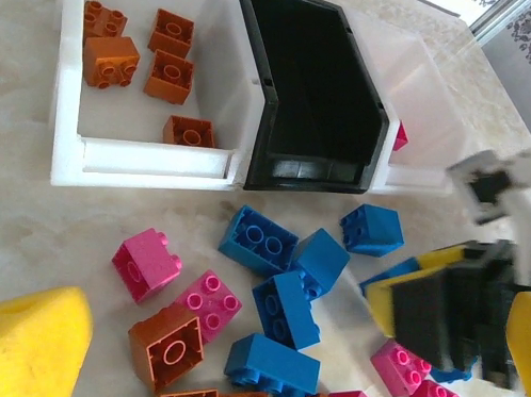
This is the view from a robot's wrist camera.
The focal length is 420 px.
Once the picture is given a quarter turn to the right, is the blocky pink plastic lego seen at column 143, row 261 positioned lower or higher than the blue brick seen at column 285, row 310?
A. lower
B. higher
B.
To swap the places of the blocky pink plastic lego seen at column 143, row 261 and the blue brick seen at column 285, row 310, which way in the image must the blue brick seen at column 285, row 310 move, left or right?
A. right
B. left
B.
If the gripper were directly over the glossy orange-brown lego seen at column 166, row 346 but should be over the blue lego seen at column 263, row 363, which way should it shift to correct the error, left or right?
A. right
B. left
A.
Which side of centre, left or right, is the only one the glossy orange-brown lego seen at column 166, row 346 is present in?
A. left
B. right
A.
